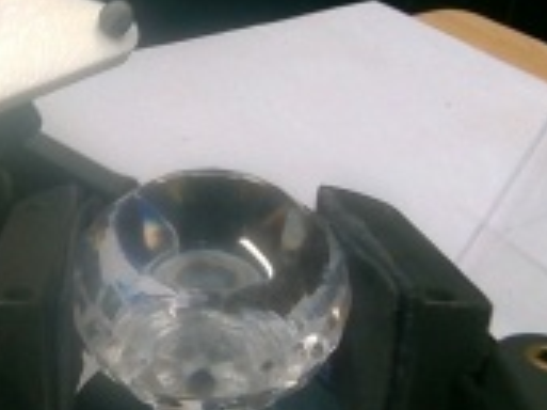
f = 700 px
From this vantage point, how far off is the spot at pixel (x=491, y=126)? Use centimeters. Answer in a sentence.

In camera coordinates, the spot at pixel (x=491, y=126) has a depth of 44.9cm.

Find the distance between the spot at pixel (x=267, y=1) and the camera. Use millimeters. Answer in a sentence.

From the lens, the spot at pixel (x=267, y=1) is about 1425mm away.

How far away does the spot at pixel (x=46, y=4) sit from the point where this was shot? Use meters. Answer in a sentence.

The depth of the spot at pixel (x=46, y=4) is 0.112m.

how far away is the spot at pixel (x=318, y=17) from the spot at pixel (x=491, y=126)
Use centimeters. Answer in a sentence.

The distance separating the spot at pixel (x=491, y=126) and the spot at pixel (x=318, y=17) is roughly 18.9cm.

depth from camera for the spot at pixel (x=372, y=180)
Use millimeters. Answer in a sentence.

The z-distance from the camera to the spot at pixel (x=372, y=180) is 388mm.

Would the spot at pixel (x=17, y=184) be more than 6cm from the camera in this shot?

Yes

